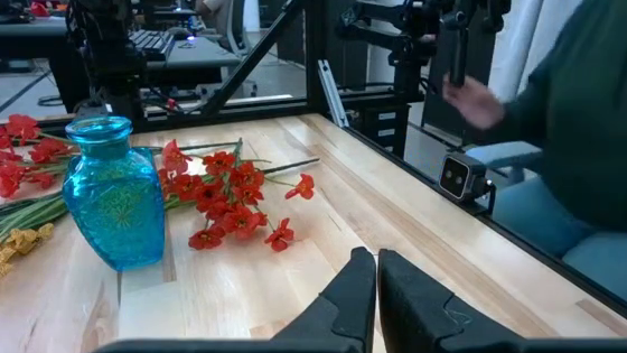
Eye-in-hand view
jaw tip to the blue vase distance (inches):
10.3
